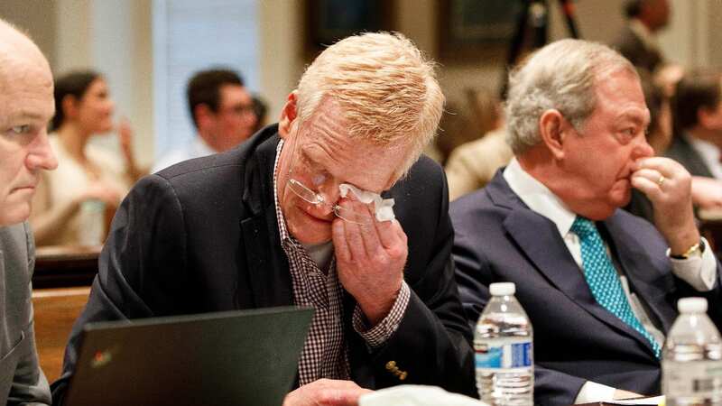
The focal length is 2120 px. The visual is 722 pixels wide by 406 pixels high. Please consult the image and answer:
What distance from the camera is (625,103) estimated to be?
16.7 feet

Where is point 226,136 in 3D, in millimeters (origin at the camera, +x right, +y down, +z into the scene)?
(-710, -349, 11141)

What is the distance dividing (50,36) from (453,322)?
1058cm

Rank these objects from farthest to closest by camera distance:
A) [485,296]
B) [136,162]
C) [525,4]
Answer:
[136,162]
[525,4]
[485,296]

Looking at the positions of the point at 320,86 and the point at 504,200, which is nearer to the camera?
the point at 320,86

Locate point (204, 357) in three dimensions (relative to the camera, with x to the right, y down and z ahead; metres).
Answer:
(-0.21, 0.21, 2.86)

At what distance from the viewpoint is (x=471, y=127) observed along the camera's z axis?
50.4ft

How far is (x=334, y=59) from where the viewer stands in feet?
12.1

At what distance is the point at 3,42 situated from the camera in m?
3.13

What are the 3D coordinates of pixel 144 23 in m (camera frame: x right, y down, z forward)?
(-1.66, -1.38, 16.27)

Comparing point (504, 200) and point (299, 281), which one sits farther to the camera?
point (504, 200)

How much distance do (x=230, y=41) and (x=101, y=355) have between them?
14266mm

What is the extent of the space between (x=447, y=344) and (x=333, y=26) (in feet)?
42.3

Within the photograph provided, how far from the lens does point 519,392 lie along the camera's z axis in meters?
3.38

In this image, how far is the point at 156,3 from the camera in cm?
1652

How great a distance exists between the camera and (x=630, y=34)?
14.1 metres

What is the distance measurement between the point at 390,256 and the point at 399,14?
515 inches

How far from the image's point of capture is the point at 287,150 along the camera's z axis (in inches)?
152

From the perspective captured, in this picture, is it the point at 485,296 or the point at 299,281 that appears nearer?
the point at 299,281

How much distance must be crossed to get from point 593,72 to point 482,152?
3970 millimetres

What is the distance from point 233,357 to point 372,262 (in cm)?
85

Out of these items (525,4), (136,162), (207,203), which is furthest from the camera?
(136,162)

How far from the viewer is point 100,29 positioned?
600 inches
